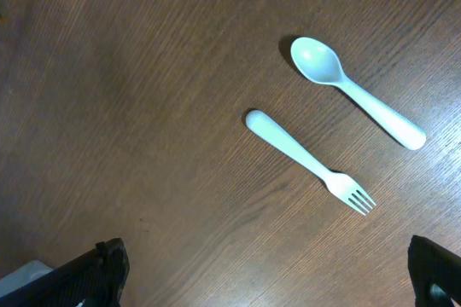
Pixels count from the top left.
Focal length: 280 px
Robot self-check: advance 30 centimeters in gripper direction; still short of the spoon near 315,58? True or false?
false

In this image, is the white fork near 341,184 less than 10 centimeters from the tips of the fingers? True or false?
false

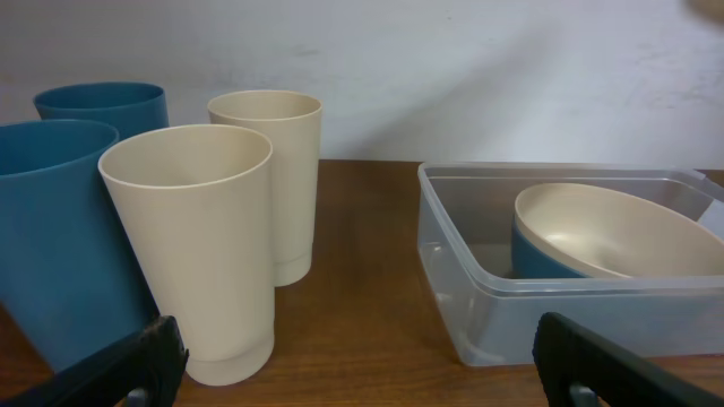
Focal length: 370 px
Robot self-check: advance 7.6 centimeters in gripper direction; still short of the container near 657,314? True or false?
true

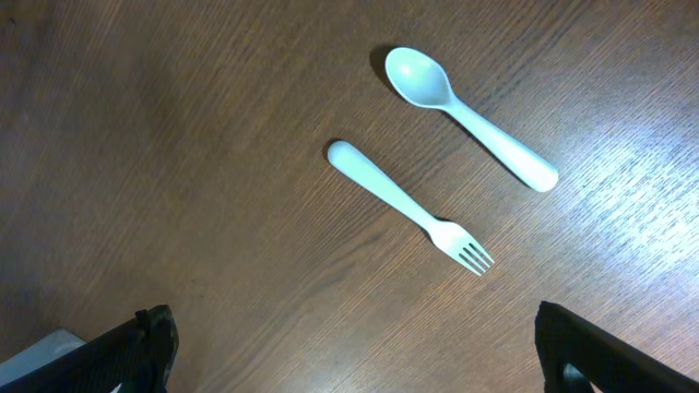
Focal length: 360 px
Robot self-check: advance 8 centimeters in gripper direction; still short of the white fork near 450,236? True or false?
true

